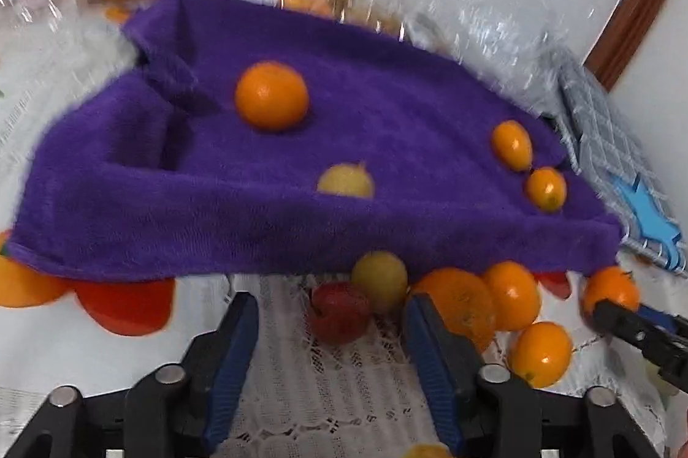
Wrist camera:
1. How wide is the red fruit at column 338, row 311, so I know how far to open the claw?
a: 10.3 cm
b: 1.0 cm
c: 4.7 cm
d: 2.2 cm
d
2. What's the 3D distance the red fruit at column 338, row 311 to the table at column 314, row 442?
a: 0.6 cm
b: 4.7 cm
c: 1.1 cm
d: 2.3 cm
b
